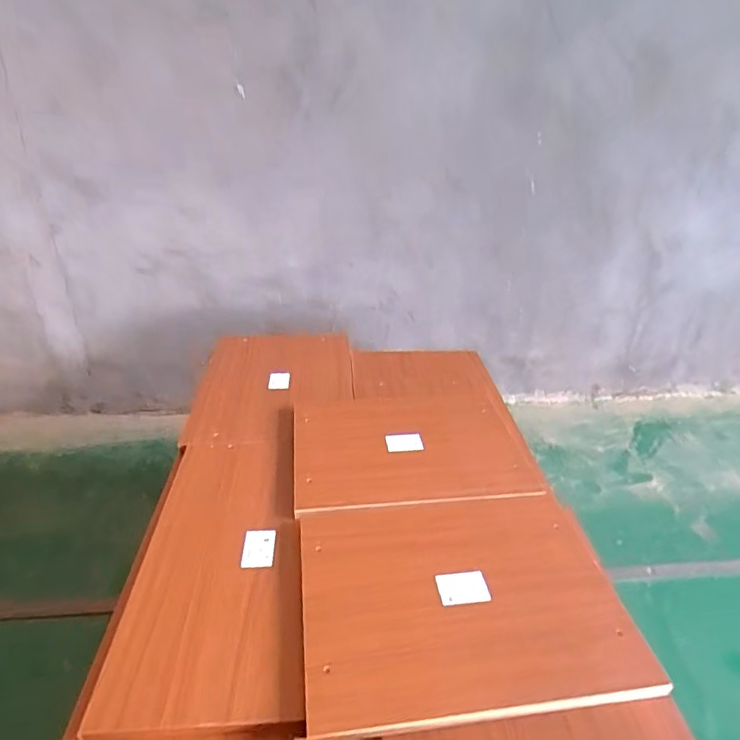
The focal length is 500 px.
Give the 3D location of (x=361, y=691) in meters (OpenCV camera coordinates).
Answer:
(-0.009, 0.338, 0.530)

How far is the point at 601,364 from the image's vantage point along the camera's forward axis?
2.035 m

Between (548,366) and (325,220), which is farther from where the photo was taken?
(548,366)

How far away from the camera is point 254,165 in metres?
1.479

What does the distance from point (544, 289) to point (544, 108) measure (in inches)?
23.13

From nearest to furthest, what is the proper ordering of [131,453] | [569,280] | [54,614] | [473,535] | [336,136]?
1. [473,535]
2. [54,614]
3. [336,136]
4. [131,453]
5. [569,280]

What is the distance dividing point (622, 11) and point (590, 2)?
0.450ft

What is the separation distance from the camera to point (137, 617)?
608 millimetres

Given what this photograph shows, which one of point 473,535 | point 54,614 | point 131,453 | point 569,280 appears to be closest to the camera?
point 473,535

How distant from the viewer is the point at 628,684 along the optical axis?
0.546 m

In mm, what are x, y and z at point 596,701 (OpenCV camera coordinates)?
(241, 352, 535)

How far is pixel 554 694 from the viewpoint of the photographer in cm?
53.7

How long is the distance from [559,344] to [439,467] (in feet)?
4.163

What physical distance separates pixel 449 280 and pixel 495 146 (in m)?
0.456

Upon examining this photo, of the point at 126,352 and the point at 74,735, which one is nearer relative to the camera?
the point at 74,735

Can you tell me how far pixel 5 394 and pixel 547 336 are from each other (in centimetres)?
194.5

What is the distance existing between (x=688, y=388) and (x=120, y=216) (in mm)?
2274

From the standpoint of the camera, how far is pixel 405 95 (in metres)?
1.501

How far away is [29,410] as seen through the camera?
1807 mm

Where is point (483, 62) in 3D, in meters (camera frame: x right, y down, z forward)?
(0.350, -0.945, 1.547)

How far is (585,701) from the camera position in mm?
534

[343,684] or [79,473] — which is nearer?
[343,684]

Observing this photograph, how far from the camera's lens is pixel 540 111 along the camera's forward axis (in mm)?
1620
